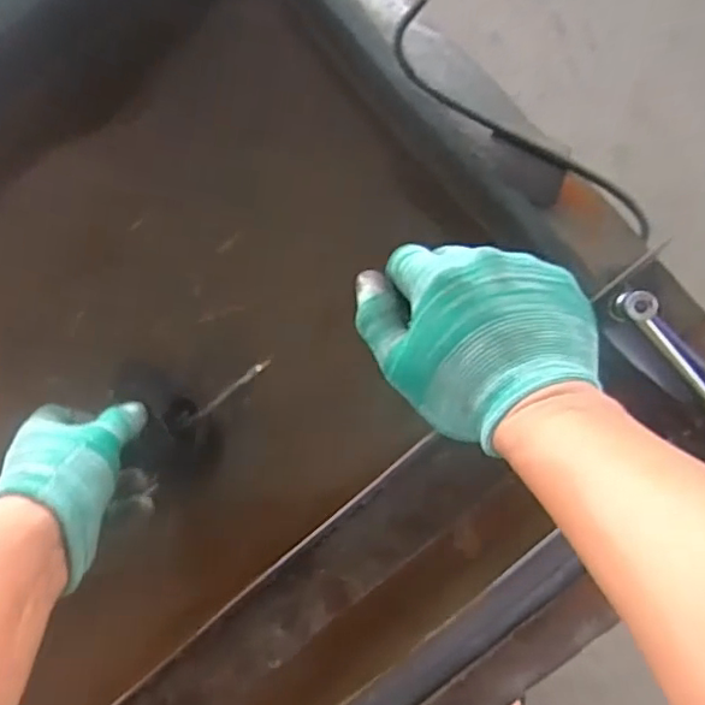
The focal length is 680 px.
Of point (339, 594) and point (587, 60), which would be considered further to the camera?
point (587, 60)

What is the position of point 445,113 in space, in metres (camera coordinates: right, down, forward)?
(0.060, -0.154, 0.444)

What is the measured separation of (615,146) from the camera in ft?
4.08

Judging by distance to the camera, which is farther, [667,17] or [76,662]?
[667,17]

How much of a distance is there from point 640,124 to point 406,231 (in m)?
0.78

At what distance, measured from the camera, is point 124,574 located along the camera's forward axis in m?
0.58

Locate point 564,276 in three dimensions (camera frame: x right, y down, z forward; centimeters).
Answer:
(11.6, -4.2, 37.5)

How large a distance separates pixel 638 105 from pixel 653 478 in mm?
1115

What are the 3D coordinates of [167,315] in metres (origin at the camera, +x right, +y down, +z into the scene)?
(-0.172, -0.034, 0.631)

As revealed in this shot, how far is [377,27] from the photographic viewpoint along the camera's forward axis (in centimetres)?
45.2

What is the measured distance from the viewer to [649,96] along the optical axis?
1194mm

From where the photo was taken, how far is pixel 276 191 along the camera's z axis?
2.115 ft

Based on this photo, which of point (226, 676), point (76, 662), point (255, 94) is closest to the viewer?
point (226, 676)

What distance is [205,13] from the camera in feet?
1.94

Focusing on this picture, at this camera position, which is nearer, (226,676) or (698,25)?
(226,676)

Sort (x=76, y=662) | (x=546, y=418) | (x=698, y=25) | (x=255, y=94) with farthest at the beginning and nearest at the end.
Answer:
1. (x=698, y=25)
2. (x=255, y=94)
3. (x=76, y=662)
4. (x=546, y=418)

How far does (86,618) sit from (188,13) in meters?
0.52

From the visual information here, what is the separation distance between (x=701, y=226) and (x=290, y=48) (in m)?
0.92

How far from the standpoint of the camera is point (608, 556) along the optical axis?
265 millimetres

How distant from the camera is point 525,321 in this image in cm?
34.9

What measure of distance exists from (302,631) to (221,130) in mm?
437

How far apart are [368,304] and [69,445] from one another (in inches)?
7.69

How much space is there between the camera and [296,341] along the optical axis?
0.65 meters
